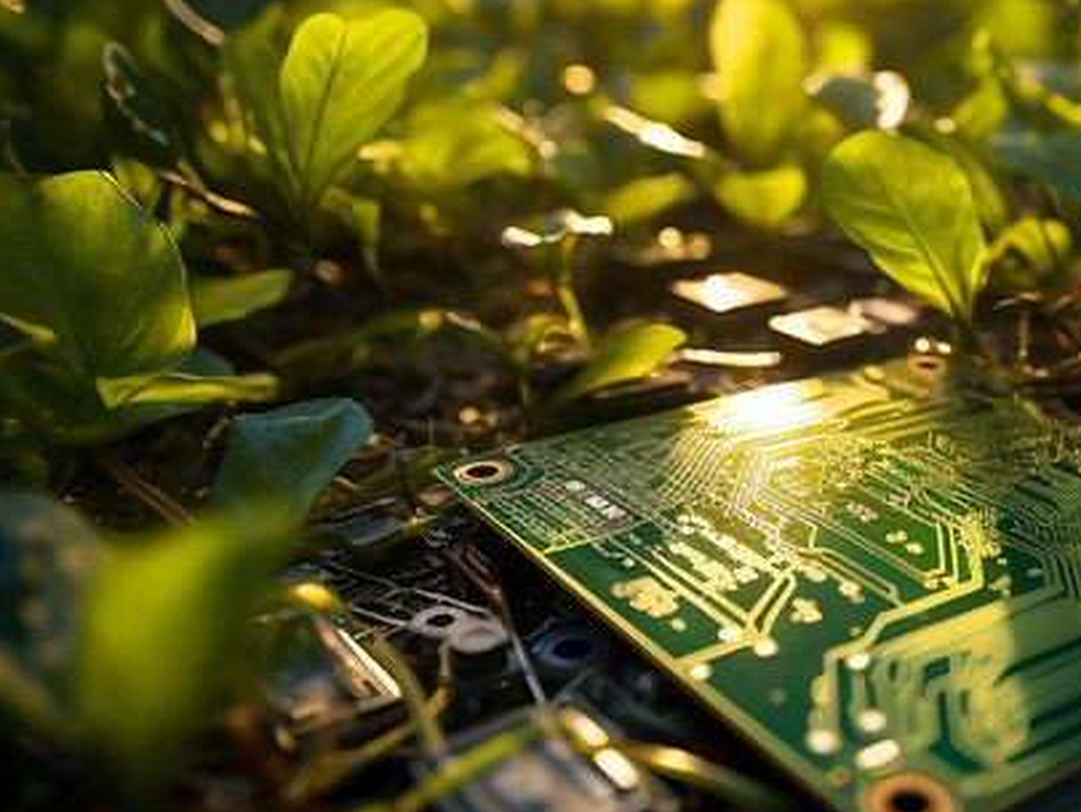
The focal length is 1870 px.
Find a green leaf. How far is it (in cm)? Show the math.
Position in the image: (169, 637)
Edges: (105, 759), (236, 514)
Span in pixels = √((236 - 105)² + (759 - 514)²) = 278 px
Actual span ≈ 2.1 cm
Distance = focal length · actual span / span in pixels = 1870 · 2.1 / 278 = 14.1 cm
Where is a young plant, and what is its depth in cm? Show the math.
Position in the image: (911, 223)
Edges: (850, 137), (980, 353)
Span in pixels = √((980 - 850)² + (353 - 137)²) = 252 px
Actual span ≈ 3.2 cm
Distance = focal length · actual span / span in pixels = 1870 · 3.2 / 252 = 23.7 cm
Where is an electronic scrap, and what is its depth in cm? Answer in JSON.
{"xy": [932, 583], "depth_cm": 20.5}
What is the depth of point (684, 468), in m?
0.232
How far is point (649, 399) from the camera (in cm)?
25.3
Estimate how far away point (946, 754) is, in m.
0.180
